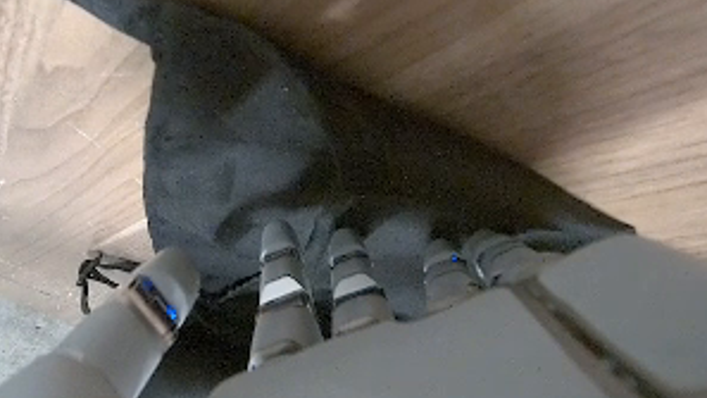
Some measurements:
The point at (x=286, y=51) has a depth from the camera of 5 in.
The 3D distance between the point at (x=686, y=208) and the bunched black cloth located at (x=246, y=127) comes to 5 in.
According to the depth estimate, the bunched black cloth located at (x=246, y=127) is 5 in from the camera.
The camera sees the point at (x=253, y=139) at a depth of 6 in.
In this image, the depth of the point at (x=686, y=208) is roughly 7 in.
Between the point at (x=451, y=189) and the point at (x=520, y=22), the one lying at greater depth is the point at (x=451, y=189).
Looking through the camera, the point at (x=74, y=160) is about 9 in away.
